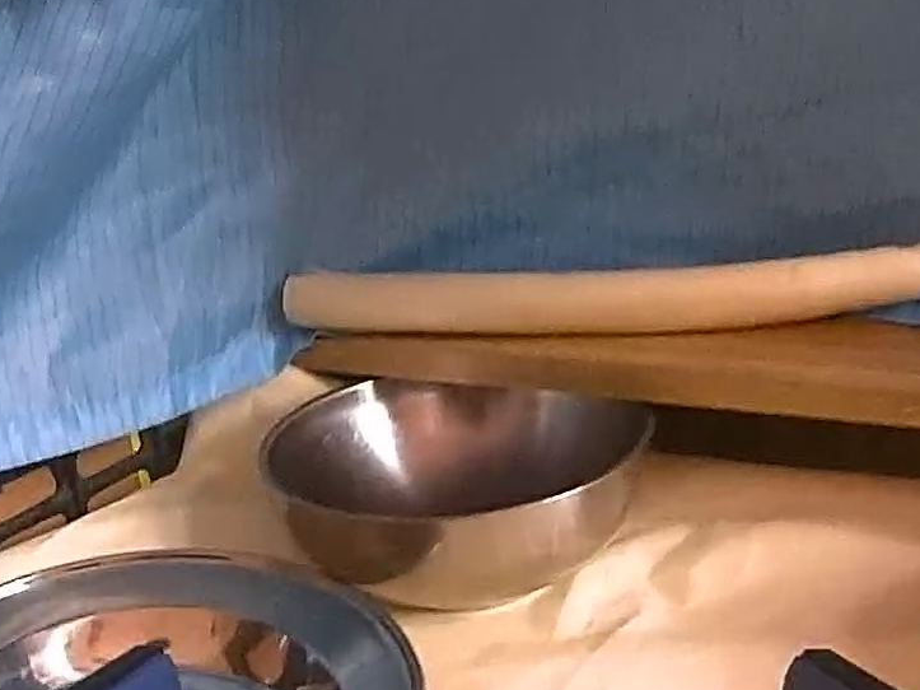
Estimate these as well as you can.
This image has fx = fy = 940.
**When the wooden board at (834, 368) is dragged toward the photo's centre, which side of it trails, left or right?**
right

**Is the wooden board at (834, 368) farther from the left or right edge of the photo?**
left

